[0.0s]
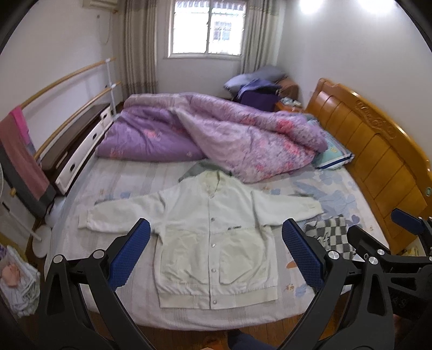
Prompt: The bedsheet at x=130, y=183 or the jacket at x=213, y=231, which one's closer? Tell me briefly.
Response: It's the jacket.

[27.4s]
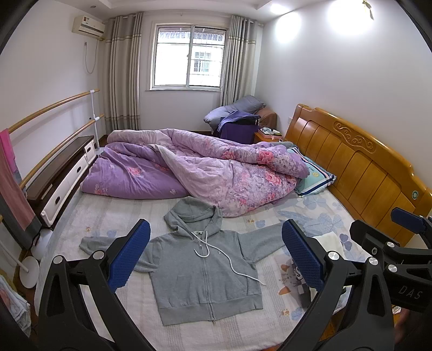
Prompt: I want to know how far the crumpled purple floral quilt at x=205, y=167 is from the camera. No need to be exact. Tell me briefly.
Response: It's about 109 cm away.

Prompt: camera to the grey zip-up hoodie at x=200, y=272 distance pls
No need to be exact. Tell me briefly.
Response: 64 cm, roughly.

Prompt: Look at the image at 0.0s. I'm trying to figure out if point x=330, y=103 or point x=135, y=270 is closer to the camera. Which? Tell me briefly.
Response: The closer one is point x=135, y=270.

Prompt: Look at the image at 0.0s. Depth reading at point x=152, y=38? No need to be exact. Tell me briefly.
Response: Its depth is about 214 cm.

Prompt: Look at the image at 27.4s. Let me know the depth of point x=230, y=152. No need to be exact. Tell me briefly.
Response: It's 123 cm away.

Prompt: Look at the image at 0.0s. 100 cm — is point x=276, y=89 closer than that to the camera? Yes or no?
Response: No.

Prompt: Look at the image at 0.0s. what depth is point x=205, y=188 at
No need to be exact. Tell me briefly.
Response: Maybe 89 cm.

